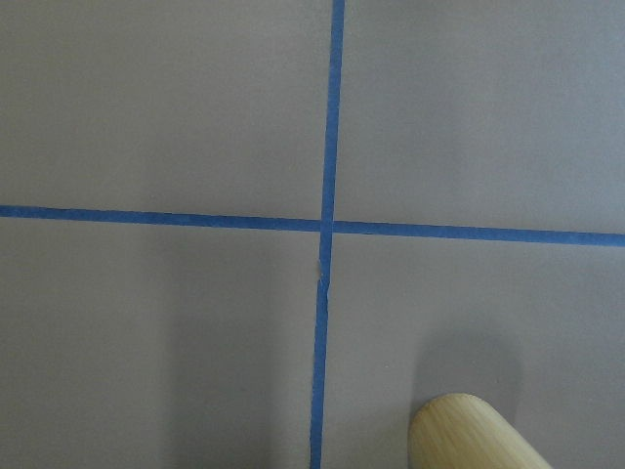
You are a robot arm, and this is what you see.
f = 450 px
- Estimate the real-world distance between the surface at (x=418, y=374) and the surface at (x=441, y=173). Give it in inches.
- Around 6.6 inches.
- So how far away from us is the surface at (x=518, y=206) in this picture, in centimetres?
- Around 37.3 centimetres.
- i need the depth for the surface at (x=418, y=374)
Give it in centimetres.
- Around 37.1 centimetres.
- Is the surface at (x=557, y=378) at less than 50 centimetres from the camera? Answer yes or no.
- Yes.
